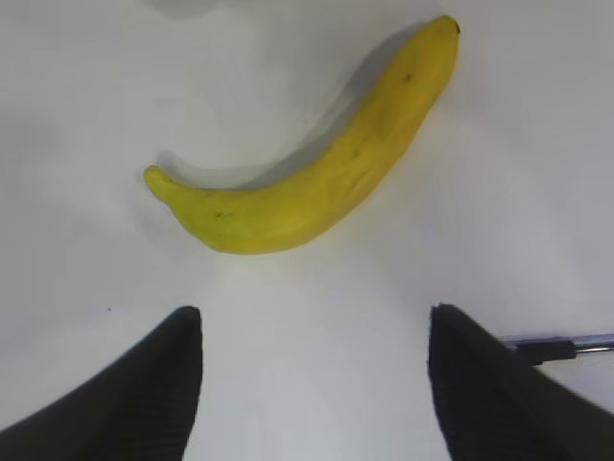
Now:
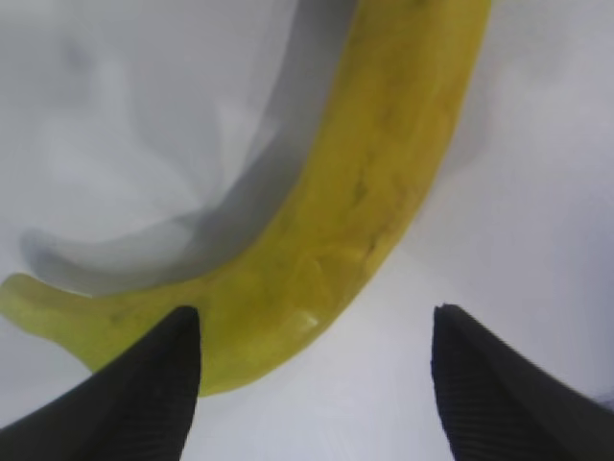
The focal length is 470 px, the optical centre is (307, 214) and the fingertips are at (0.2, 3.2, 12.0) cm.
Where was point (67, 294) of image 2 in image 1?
[180, 183]
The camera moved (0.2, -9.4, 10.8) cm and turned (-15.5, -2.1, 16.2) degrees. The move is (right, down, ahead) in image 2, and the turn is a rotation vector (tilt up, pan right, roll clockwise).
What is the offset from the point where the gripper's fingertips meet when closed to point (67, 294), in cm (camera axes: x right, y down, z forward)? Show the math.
Match in image 1: (180, 183)
Lens distortion: small
Without the rotation = (180, 183) rotated by (15.5, 2.1, -16.2) degrees = (171, 89)
Disparity in y = 89 - 294 = -205 px
Pixels from centre = 89 - 214 = -125 px
Depth = (focal length * move down - pixels from centre * move ahead) / disparity = (470 * (-9.4) - (-125) * 10.8) / (-205) = (-4418 - (-1350)) / (-205) = -3068 / (-205) = 15.0 cm
Right of the camera = (x - centre x) * depth / focal length = (67 - 307) * 15.0 / 470 = -7.7 cm
Down from the camera = (y - centre y) * depth / focal length = (294 - 214) * 15.0 / 470 = 2.6 cm
From the fingertips = (right, down, depth) - fingertips = (-7.7, 2.6, 15.0) - (0.2, 3.2, 12.0) = (-7.9, -0.6, 3.0) cm
Between the fingers? no
